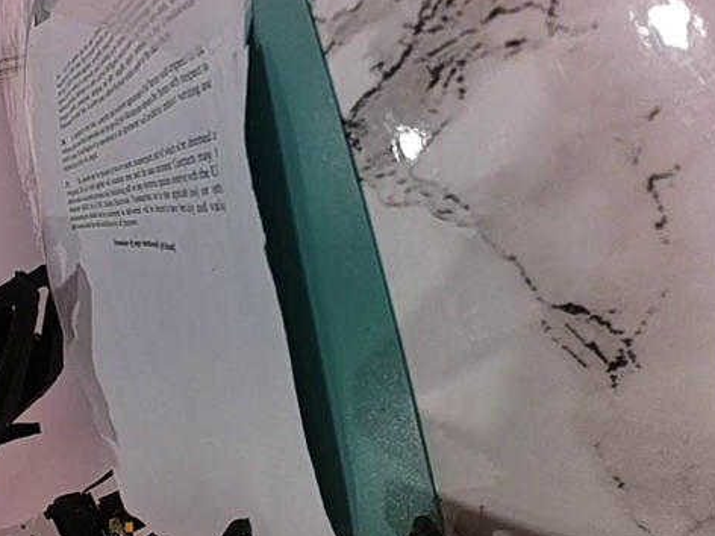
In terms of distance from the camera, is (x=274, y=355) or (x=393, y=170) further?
(x=274, y=355)

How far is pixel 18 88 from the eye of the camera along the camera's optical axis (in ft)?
1.588

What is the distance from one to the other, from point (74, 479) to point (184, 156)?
86.3 cm

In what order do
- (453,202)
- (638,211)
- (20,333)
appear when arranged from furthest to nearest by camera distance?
(20,333) > (453,202) > (638,211)

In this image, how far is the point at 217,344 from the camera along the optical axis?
0.462 ft

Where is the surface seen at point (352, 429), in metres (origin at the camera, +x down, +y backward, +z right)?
(0.034, -0.106, -0.001)

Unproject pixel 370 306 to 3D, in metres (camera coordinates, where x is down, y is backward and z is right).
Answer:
(0.007, -0.092, 0.002)

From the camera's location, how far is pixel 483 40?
0.060 metres

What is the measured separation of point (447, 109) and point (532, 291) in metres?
0.027

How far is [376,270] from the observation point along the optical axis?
0.292ft

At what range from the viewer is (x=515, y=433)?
0.245 feet

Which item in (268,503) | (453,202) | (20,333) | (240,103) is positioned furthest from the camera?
(20,333)

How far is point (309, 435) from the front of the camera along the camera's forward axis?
0.389ft

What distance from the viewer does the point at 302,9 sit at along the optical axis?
8.3 centimetres

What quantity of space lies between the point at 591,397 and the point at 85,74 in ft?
0.690

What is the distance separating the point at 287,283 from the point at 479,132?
0.058m

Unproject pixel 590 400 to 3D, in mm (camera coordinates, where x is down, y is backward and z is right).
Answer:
(17, -63, 31)

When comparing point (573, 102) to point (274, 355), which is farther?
point (274, 355)

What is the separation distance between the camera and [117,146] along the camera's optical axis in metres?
0.166

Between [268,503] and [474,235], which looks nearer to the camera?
[474,235]

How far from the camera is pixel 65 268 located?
0.826ft

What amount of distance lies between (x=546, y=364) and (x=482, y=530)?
0.040 metres
